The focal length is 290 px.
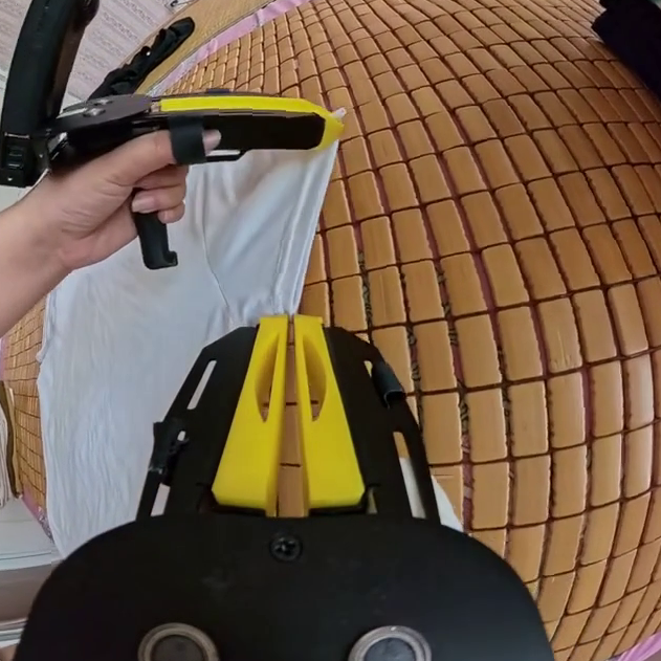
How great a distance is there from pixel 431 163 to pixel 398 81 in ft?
0.338

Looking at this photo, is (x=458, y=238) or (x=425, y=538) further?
(x=458, y=238)

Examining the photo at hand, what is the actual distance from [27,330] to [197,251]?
2.163 ft

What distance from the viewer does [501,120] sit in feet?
0.518

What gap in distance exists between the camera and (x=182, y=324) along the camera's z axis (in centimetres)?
23.2

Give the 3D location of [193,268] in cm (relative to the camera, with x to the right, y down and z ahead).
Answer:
(-12.2, -5.5, 23.9)

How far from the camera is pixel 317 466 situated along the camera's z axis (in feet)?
0.215

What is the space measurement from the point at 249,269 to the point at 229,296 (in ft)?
0.087

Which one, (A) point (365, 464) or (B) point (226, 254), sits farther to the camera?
(B) point (226, 254)

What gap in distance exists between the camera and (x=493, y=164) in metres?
0.158

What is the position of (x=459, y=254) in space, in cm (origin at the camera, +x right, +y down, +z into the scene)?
(7.5, -4.3, 15.9)

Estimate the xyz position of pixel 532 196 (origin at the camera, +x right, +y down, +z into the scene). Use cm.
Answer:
(12.5, -7.8, 14.6)

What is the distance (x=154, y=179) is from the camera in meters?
0.129

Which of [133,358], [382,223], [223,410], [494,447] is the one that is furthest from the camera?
[133,358]

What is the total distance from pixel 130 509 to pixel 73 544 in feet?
0.794

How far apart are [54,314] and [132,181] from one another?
1.440ft

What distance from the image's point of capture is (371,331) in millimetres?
170

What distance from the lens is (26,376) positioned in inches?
16.89

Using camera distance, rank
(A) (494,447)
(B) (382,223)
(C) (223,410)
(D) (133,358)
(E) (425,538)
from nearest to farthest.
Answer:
(E) (425,538) < (C) (223,410) < (A) (494,447) < (B) (382,223) < (D) (133,358)

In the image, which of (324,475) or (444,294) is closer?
(324,475)

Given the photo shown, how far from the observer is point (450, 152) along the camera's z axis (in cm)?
17.0

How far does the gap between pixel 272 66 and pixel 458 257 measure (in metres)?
0.328

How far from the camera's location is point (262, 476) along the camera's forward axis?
62 mm
